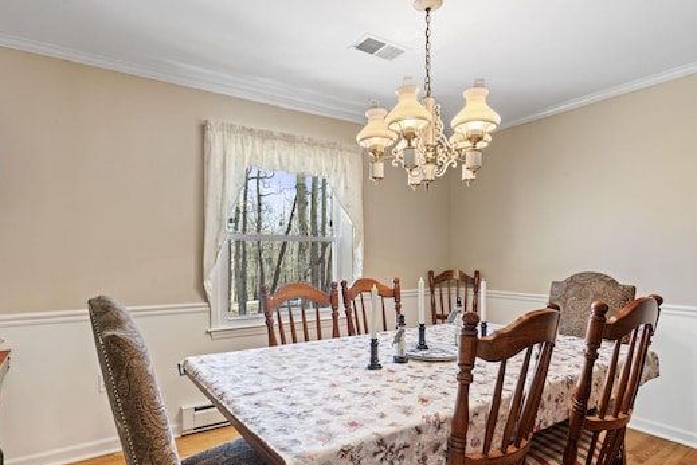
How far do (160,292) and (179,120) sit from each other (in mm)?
1149

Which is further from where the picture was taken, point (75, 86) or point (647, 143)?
point (647, 143)

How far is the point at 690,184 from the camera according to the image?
2.81 m

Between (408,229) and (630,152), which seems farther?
(408,229)

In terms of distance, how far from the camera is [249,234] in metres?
3.09

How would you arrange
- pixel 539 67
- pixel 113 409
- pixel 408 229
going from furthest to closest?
pixel 408 229, pixel 539 67, pixel 113 409

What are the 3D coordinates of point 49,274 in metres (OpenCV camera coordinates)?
(-1.72, 0.24, 2.34)

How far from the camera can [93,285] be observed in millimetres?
2461

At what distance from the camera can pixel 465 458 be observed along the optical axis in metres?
1.13

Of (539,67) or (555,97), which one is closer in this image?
(539,67)

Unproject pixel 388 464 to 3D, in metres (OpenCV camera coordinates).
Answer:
(0.10, 0.60, 1.07)

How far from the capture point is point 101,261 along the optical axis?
2.49 metres

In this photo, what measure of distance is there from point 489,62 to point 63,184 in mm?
2688

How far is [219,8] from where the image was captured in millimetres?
2123

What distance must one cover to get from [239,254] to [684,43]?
3033mm

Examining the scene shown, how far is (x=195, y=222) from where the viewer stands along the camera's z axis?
9.28 ft

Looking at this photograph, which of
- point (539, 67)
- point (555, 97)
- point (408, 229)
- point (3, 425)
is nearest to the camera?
point (3, 425)

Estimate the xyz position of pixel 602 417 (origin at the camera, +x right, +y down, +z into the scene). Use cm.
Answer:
(85, 62, 142)

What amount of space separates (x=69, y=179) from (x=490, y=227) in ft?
11.0

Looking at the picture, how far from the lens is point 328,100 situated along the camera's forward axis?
11.0 feet

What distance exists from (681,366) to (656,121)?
5.34 ft

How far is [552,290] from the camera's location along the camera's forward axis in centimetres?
293

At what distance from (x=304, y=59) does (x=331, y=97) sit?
65 cm
